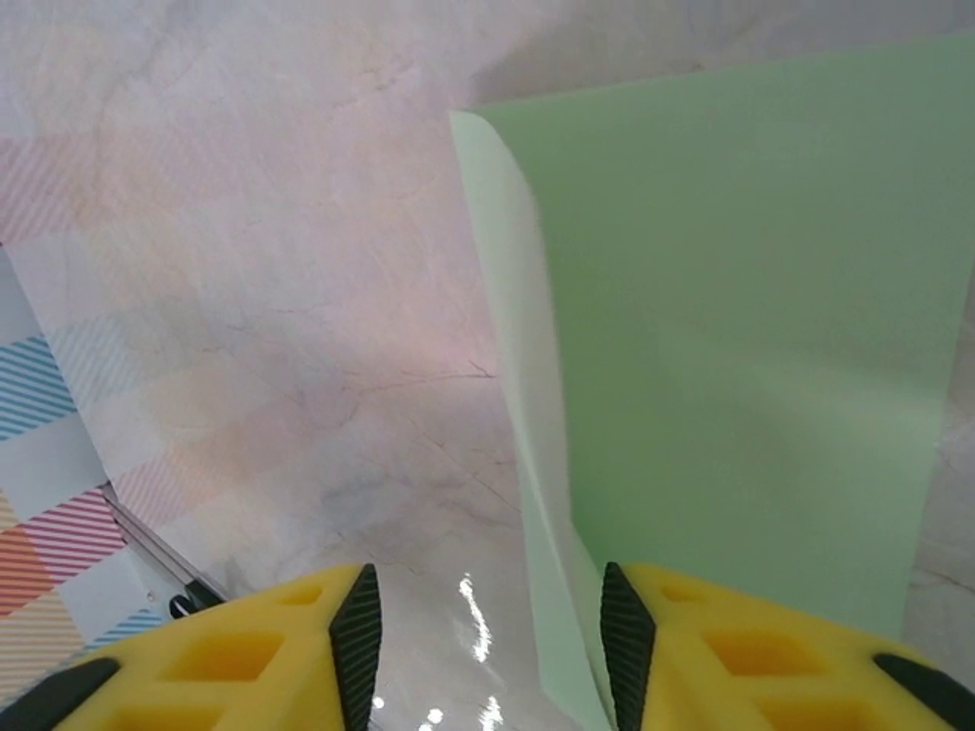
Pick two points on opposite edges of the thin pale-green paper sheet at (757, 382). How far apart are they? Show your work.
Actual size ≈ 10.0 cm
Edges: (512, 422), (952, 351)
Apparent size = √((952 − 512)² + (422 − 351)²) = 446 px
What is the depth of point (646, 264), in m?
0.12
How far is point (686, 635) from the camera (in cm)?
6.7
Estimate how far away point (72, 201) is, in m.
0.34
